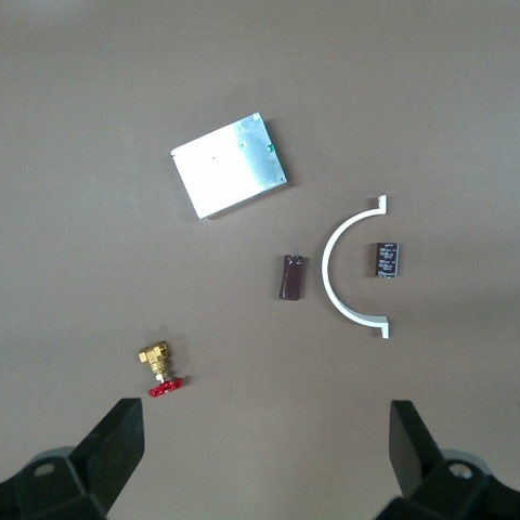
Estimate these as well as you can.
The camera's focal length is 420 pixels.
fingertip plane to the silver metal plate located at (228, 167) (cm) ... 41.4
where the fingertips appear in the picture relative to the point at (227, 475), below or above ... above
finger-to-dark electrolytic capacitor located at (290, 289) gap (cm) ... 43.0
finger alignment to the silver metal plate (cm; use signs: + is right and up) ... -7.7, 15.7
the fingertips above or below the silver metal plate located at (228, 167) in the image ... below
